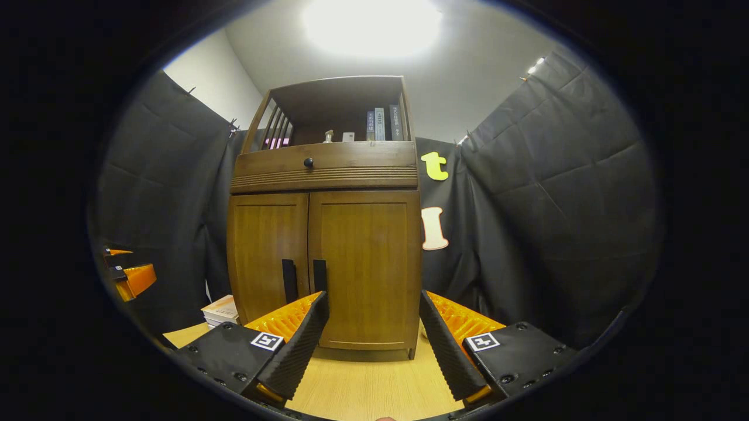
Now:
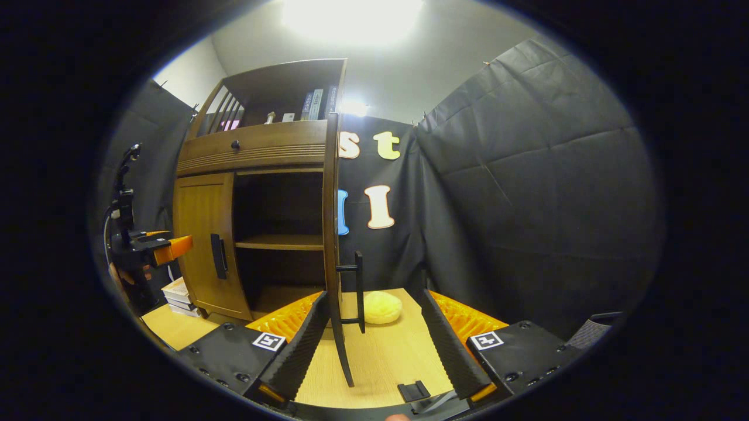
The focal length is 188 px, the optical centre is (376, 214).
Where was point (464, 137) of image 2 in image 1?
[514, 156]
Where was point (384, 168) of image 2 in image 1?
[435, 189]
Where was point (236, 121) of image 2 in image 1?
[286, 139]
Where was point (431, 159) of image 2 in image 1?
[480, 179]
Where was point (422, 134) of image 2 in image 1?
[468, 154]
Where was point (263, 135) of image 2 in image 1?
[335, 155]
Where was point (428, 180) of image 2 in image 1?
[480, 200]
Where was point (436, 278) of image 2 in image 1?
[490, 296]
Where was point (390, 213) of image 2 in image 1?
[444, 234]
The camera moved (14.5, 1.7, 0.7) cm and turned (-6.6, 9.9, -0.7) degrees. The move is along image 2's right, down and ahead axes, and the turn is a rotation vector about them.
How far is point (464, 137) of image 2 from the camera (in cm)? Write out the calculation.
In image 1: (514, 156)
Lens distortion: too large to triangulate
Depth ≈ 81.5 cm
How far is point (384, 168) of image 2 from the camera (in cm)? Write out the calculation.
In image 1: (435, 189)
Lens distortion: too large to triangulate
Depth ≈ 130.3 cm
